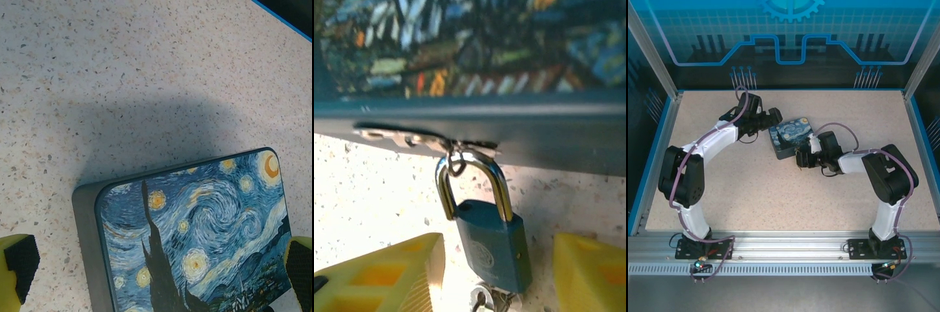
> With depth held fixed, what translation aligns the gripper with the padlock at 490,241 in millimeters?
2 mm to the left / 9 mm up
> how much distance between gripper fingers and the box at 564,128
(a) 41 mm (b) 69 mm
b
